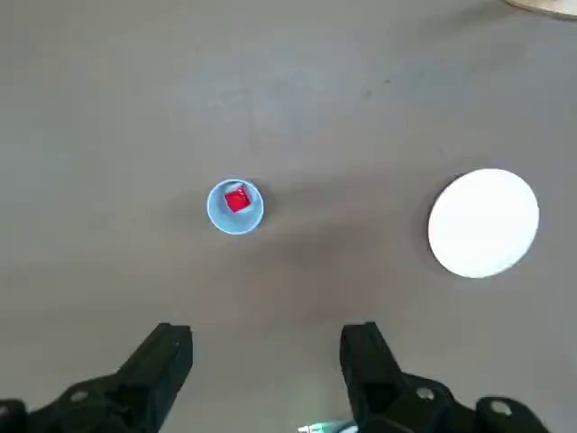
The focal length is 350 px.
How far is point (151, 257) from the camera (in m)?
0.57
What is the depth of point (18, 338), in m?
0.60
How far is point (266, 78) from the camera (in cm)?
51.4
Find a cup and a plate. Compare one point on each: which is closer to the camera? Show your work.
Cup: at (230, 223), depth ≈ 51.1 cm
Plate: at (482, 222), depth ≈ 57.4 cm
Compare the depths: 51.1 < 57.4
Answer: cup
